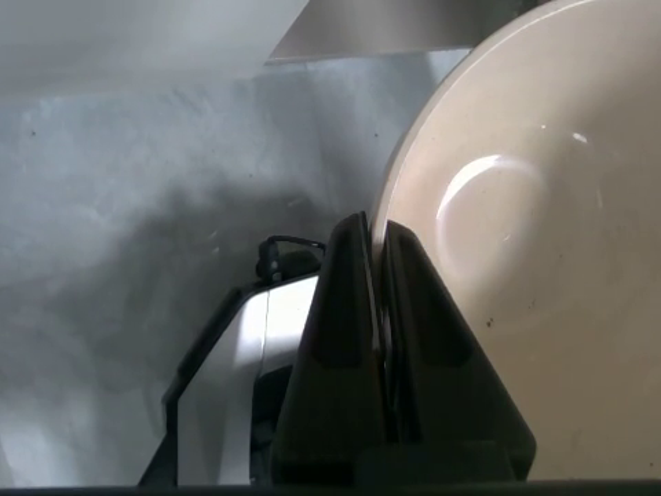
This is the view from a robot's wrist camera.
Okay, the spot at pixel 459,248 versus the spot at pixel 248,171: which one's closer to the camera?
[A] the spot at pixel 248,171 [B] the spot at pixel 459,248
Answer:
[B] the spot at pixel 459,248
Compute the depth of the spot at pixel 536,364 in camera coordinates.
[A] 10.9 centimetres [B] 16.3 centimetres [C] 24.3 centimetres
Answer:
[B] 16.3 centimetres
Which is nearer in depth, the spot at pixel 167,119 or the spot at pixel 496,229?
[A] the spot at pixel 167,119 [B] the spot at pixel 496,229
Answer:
[B] the spot at pixel 496,229
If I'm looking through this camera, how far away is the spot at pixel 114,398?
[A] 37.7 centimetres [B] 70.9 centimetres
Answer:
[B] 70.9 centimetres
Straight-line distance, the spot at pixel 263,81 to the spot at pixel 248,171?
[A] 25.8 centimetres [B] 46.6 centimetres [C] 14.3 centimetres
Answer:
[C] 14.3 centimetres
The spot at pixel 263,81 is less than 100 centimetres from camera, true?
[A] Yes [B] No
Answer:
[A] Yes
